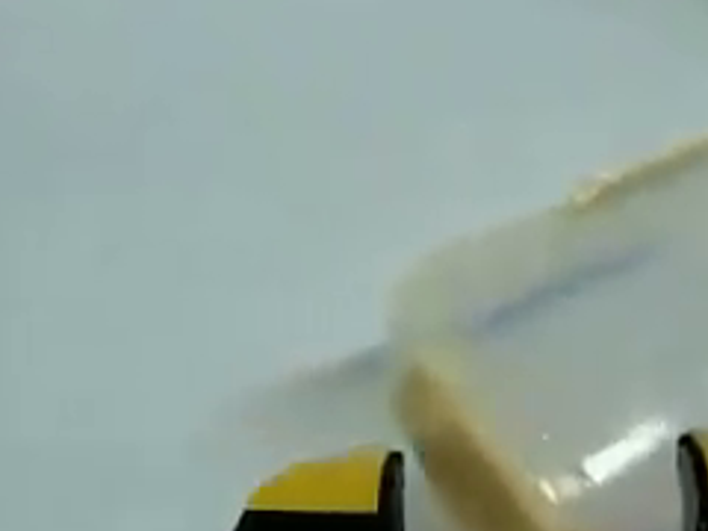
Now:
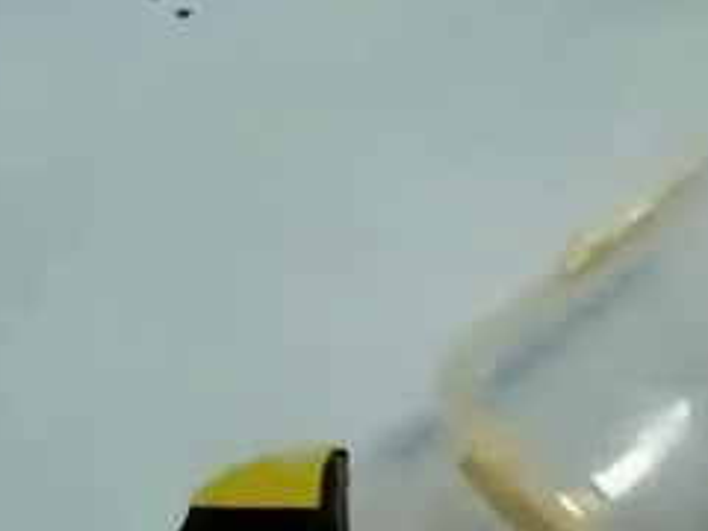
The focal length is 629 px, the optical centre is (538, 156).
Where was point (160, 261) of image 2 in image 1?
[126, 185]
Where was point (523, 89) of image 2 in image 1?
[552, 82]
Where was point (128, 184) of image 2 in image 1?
[110, 97]
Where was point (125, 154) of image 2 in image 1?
[114, 66]
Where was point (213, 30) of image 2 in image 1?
out of view
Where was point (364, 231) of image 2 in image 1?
[355, 197]
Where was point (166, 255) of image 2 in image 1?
[134, 180]
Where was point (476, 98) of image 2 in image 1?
[501, 81]
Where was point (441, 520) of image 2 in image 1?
out of view
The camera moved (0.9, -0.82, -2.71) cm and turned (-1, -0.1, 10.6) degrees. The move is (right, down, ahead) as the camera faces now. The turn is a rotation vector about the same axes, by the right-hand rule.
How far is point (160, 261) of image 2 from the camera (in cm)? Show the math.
Same point in image 1: (126, 185)
Lens distortion: too large to triangulate
Estimated depth ≈ 22.3 cm
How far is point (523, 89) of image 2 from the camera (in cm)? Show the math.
Same point in image 1: (552, 82)
Lens distortion: small
Without the rotation = (552, 82) rotated by (1, 0.1, -10.6) degrees = (538, 69)
Shift in y = 69 - 89 = -20 px
Pixels from centre = 69 - 156 = -87 px
Depth = (focal length × move down - pixels from centre × move ahead) / shift = (629 × (-0.82) - (-87) × (-2.71)) / (-20) = (-515.78 - 235.77) / (-20) = -751.55 / (-20) = 37.6 cm
